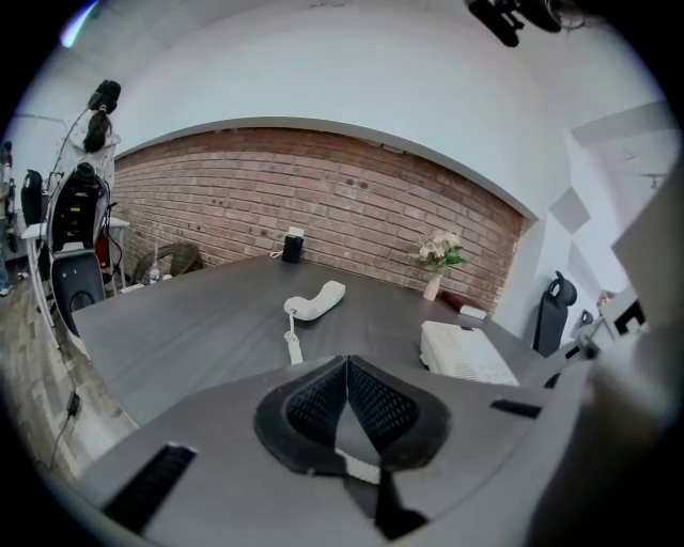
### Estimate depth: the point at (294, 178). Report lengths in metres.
0.738 metres

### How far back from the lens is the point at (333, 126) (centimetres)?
58.6 centimetres

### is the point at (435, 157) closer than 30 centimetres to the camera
No

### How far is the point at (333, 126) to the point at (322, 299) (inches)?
30.6 inches

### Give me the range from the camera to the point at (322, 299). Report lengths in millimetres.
368 millimetres

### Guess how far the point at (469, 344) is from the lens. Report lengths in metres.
0.227 metres

